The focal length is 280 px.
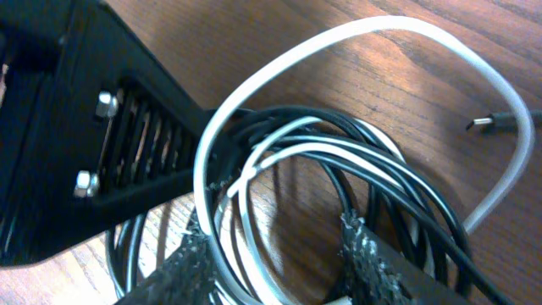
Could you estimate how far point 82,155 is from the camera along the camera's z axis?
6.5 cm

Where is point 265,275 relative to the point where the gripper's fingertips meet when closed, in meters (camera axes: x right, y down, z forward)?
(-0.001, 0.020, 0.027)

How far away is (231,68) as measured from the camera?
0.157m

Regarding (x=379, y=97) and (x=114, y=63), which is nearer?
(x=114, y=63)

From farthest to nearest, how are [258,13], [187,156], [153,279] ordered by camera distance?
[258,13]
[187,156]
[153,279]

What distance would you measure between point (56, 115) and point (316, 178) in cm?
10.2

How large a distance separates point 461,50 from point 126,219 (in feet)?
0.524

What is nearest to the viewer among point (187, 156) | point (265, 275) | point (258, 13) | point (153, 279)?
point (153, 279)

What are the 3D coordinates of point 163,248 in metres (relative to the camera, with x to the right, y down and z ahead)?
(-0.053, 0.049, 0.139)

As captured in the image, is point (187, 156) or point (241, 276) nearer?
point (187, 156)

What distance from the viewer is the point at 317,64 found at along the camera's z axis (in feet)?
0.479

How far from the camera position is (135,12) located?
185mm

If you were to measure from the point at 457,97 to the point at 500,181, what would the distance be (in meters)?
0.041

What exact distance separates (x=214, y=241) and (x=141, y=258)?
0.065 meters

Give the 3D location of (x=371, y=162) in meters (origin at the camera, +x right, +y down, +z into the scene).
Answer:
(0.042, 0.004, 0.113)

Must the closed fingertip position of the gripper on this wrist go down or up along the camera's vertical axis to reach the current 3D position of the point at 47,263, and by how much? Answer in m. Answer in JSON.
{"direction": "down", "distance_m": 0.027}

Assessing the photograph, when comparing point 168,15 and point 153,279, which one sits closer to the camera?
point 153,279

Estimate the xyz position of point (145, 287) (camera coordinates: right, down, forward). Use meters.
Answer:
(-0.028, 0.031, 0.062)

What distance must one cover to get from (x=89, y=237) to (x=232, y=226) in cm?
6.9

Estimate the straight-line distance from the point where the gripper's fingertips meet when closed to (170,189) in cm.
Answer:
4.0

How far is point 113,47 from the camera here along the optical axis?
0.212 ft

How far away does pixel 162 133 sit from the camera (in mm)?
88

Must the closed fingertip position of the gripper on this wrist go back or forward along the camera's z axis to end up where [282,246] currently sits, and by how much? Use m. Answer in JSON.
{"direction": "forward", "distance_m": 0.032}

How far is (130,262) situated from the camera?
134 millimetres

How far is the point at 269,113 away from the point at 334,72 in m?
0.044

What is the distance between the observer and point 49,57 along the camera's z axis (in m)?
0.053

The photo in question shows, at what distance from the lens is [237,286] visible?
0.360 ft
